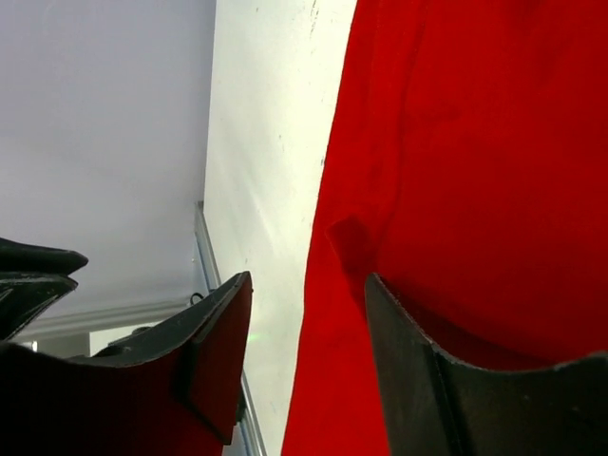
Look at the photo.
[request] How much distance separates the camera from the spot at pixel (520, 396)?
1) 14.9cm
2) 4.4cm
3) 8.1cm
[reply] 2
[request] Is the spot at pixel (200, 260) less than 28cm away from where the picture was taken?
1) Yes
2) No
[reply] 2
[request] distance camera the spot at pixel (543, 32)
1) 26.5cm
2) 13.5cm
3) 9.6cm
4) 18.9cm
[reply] 3
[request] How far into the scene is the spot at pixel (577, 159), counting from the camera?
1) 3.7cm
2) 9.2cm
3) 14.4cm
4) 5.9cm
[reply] 2
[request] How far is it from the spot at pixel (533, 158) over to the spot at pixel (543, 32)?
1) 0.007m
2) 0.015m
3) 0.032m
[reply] 3
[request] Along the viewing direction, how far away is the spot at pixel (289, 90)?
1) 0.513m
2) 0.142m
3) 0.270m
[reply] 3
